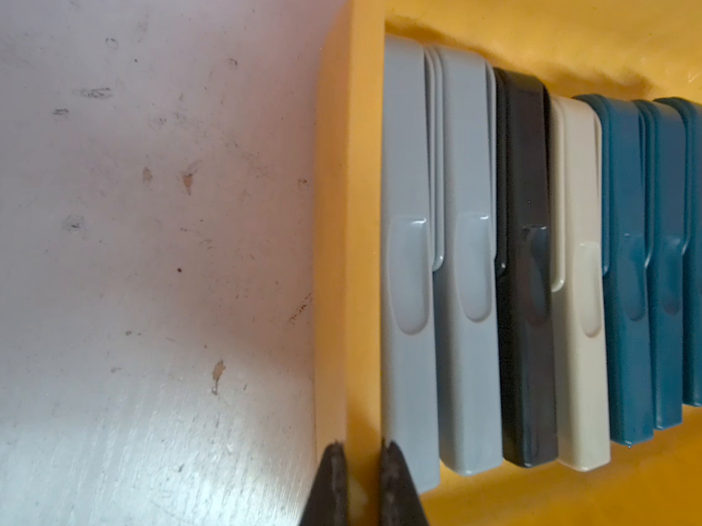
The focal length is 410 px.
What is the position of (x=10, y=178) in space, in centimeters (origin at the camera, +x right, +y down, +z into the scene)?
(-9.6, -2.3, 11.6)

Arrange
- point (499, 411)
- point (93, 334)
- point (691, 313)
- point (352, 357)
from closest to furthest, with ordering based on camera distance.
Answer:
point (352, 357), point (93, 334), point (499, 411), point (691, 313)

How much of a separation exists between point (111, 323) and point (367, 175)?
0.09 m

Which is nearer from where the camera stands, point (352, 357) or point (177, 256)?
point (352, 357)

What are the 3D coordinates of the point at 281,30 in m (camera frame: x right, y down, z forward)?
(-0.025, -0.078, 0.143)

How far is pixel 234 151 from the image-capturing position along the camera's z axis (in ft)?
0.46

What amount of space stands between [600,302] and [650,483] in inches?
4.59

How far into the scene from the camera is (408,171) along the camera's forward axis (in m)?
0.13

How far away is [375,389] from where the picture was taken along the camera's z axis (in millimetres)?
91

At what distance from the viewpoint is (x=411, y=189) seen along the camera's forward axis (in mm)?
135

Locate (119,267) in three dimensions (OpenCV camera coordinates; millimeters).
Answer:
(-71, 1, 129)

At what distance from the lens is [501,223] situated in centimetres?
15.6

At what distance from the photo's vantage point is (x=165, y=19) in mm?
129

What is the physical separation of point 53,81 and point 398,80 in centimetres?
10.4

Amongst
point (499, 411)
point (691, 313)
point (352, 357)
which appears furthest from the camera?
point (691, 313)

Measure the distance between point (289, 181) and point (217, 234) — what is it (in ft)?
0.10

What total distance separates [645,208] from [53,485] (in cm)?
24.8

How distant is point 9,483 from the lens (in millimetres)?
122

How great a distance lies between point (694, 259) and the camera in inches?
7.95

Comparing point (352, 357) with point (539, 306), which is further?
point (539, 306)

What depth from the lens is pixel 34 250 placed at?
0.12 metres

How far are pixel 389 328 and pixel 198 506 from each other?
0.09 meters
